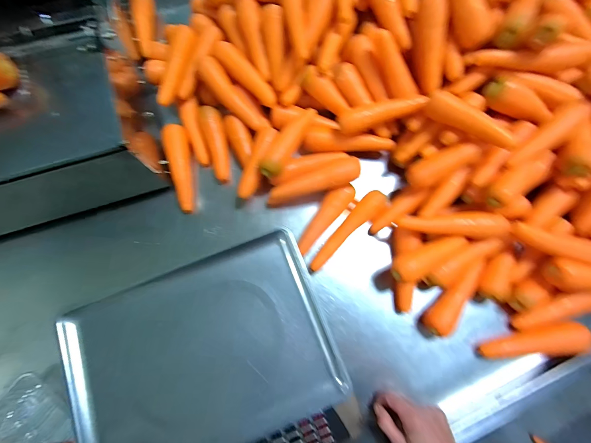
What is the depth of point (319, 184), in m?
0.453
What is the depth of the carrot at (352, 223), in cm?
47.8
